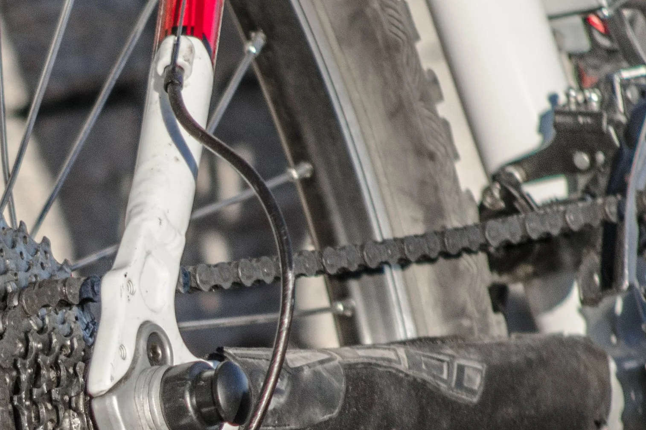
Query: Which one is closer up, the bicycle chain located at <413, 244> or the derailleur cable located at <283, 266>? Format: JSON
Result: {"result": "derailleur cable"}
Query: Could you work out the distance between the derailleur cable located at <283, 266> and the bicycle chain located at <413, 244> in inches? Format: JSON
Result: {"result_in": 5.8}
Query: If you stretched a string from the spot at pixel <637, 240> straight to the spot at pixel <339, 151>, how long would it be in inches? Format: JSON
Result: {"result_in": 4.4}
